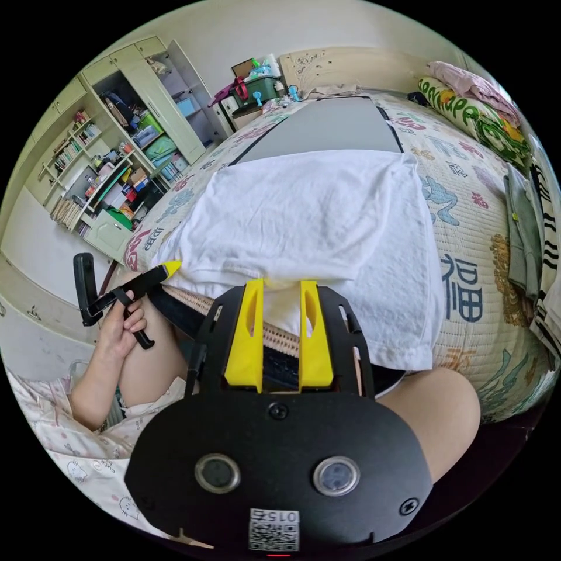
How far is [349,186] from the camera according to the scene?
0.319m

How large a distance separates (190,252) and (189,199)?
493mm

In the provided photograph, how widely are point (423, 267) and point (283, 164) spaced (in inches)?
19.12

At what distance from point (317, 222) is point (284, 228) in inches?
2.69

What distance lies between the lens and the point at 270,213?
0.362 meters

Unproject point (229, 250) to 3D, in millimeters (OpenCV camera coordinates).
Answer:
(-105, -77, 355)

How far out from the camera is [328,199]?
320 millimetres

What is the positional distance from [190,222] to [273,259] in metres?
0.328

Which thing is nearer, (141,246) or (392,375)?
(392,375)

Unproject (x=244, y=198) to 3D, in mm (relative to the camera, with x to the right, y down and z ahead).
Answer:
(-89, -242, 419)

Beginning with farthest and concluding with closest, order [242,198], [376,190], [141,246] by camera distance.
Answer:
[141,246] → [242,198] → [376,190]

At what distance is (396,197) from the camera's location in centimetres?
27.6

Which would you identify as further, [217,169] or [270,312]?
[217,169]

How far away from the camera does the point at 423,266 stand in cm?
21.5

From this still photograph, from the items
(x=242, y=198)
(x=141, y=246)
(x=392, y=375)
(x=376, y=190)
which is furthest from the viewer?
(x=141, y=246)

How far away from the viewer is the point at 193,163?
2.789 m

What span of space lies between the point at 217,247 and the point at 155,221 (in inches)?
28.33

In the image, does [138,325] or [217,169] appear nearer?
[138,325]

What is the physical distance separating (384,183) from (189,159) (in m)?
4.060

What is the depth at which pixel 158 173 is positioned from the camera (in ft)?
6.410

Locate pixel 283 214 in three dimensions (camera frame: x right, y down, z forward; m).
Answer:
(0.016, -0.157, 0.345)

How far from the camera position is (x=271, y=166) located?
0.462 meters

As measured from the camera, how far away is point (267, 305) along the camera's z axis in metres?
0.292
